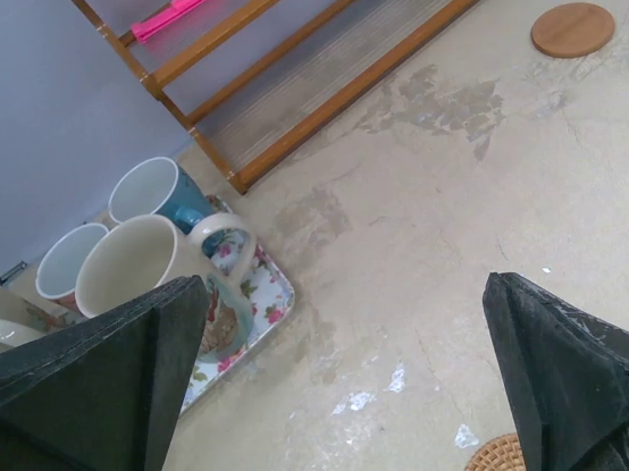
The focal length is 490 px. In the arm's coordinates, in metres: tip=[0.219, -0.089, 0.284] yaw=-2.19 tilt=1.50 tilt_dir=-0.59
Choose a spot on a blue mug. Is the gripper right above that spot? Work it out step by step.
Blue mug: at (156, 190)
Where the gripper would land: (480, 455)
Gap right in the picture ≈ -0.285 m
Gap up in the picture ≈ 0.245 m
Picture right, in the arm's axes = (cos(yaw), sin(yaw)) = (cos(-2.19), sin(-2.19)) = (-0.580, -0.814)
Picture up, in the arm's axes = (-sin(yaw), cos(yaw)) = (0.814, -0.580)
Move = gap right × picture right + gap up × picture up = -0.285 × (-0.580, -0.814) + 0.245 × (0.814, -0.580) = (0.365, 0.090) m
Target = tip + move = (0.219, -0.089) + (0.365, 0.090) = (0.584, 0.001) m
Length of the move = √(0.365² + 0.090²) = 0.376 m
Lined up (within 0.02 m)? 0.376 ≥ 0.02, so no
